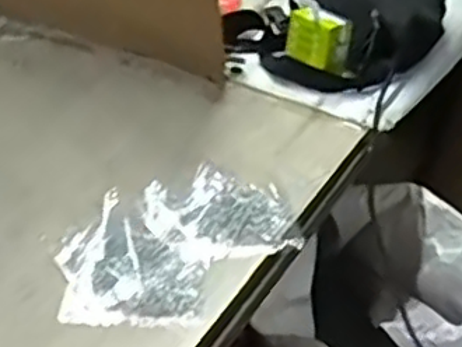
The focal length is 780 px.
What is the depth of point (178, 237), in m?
0.59
